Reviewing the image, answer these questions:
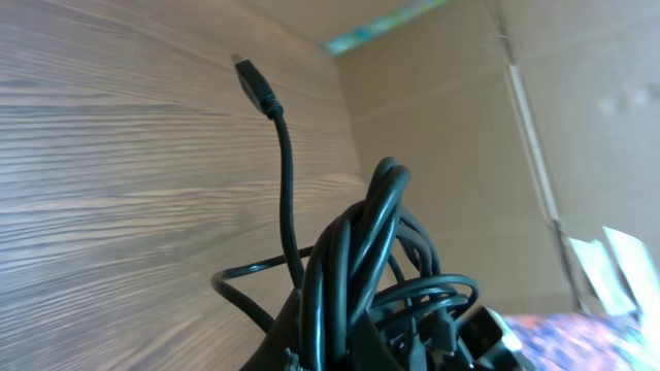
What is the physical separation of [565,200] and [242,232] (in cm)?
72.0

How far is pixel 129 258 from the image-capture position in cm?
36.4

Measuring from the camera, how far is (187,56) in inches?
19.86

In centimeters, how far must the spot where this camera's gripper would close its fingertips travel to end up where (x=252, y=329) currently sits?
44.4

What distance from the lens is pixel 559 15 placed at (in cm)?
73.8

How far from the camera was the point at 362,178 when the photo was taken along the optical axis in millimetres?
976

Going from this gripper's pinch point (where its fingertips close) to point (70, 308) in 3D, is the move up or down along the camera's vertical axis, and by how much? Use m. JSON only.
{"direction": "down", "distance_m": 0.080}

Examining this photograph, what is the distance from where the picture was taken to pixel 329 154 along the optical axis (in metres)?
0.829

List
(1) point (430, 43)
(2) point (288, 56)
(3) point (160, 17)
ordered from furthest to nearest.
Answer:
(1) point (430, 43), (2) point (288, 56), (3) point (160, 17)

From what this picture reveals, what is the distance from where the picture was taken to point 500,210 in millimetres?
829

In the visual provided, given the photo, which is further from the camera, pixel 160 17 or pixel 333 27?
pixel 333 27

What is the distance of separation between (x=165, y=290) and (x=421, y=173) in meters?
0.702

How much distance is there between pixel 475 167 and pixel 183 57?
700mm

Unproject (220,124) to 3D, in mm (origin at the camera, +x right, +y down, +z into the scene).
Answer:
(-176, -98, 530)

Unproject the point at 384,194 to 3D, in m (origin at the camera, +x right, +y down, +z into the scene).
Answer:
(0.014, 0.002, 0.091)

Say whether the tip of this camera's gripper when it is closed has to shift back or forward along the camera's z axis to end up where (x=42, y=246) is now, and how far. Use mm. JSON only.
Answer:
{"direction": "forward", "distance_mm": 205}

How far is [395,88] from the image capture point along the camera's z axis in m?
0.928

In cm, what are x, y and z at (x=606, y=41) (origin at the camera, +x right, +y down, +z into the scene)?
(58.6, -30.7, 70.5)

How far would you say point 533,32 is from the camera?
0.763 meters

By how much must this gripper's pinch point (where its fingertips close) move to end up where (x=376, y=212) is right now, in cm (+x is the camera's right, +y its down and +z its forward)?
(1.3, -2.7, -0.6)

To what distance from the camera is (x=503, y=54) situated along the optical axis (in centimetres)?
79.6

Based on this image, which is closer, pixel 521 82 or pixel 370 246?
pixel 370 246

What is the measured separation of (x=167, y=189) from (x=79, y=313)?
0.163 metres

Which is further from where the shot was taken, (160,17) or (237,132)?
(237,132)

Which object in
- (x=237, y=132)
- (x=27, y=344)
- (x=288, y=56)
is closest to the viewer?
(x=27, y=344)

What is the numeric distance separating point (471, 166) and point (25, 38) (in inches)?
33.39

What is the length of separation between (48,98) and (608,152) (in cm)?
96.7
